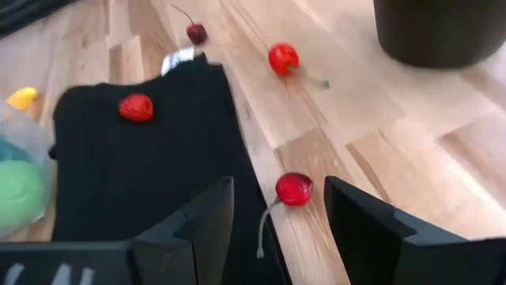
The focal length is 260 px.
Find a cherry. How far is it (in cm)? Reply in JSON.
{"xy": [294, 184], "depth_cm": 14.7}
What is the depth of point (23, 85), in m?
0.343
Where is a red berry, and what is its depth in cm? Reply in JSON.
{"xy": [136, 105], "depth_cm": 21.8}
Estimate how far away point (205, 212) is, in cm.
7.2
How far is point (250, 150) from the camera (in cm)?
18.6
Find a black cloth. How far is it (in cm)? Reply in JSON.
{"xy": [136, 167], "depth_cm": 18.8}
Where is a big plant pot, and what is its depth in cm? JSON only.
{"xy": [436, 32], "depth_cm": 15.1}
